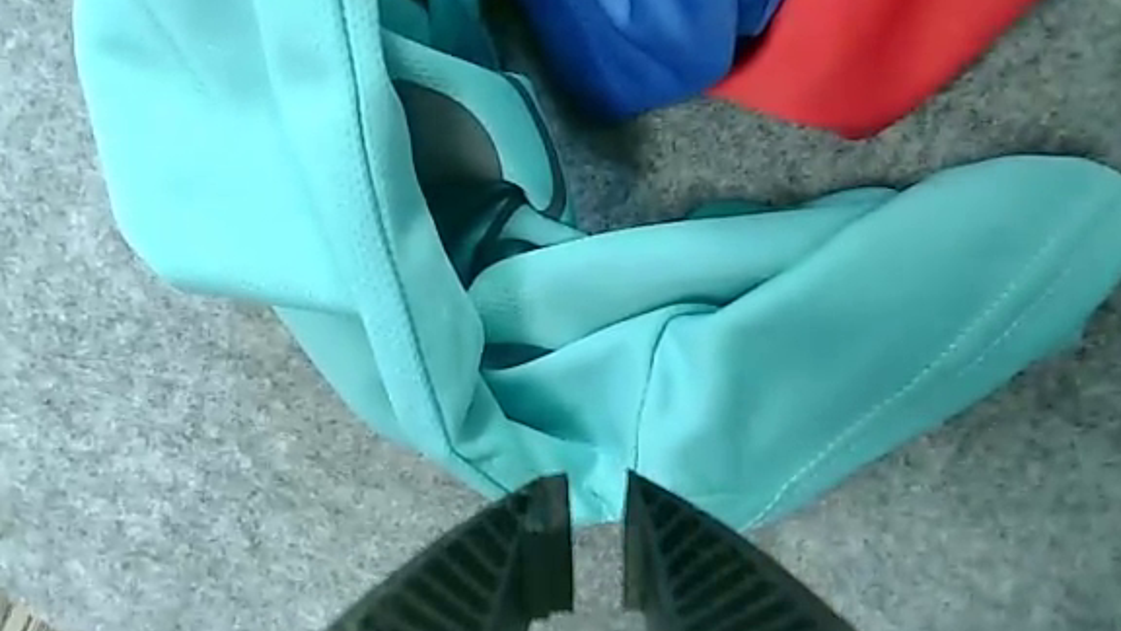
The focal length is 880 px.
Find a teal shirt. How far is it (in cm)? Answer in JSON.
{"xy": [322, 152], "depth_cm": 14.7}
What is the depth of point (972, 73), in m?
0.203
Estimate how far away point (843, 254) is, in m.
0.177
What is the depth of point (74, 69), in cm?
23.1
